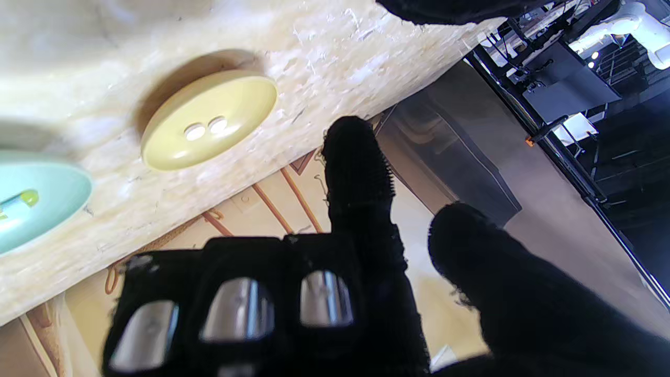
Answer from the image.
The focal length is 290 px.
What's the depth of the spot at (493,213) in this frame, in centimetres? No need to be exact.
82 centimetres.
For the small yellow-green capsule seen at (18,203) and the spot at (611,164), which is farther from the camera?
The spot at (611,164).
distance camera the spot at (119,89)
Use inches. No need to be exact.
5 inches.
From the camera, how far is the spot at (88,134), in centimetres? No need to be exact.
15 centimetres.
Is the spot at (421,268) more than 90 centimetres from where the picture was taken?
Nope.
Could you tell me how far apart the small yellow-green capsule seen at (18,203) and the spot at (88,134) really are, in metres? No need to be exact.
0.05 metres.
